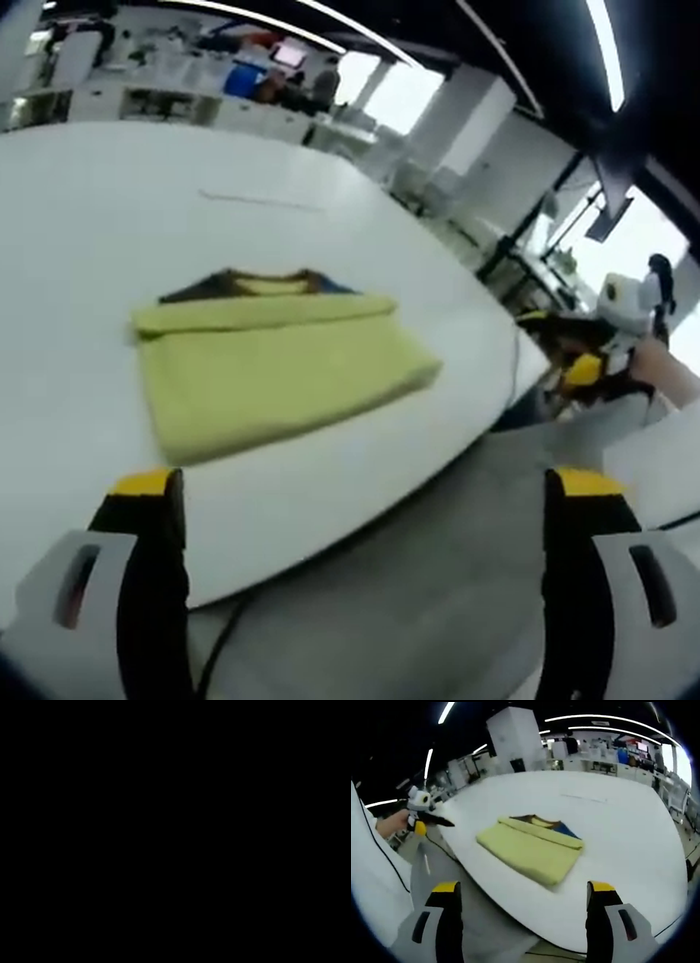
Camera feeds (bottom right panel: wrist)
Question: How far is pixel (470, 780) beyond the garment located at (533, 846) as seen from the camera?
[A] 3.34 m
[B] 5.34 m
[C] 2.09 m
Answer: [B]

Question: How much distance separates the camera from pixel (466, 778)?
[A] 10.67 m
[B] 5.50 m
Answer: [B]

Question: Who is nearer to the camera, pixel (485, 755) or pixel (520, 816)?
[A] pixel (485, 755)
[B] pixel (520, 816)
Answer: [B]

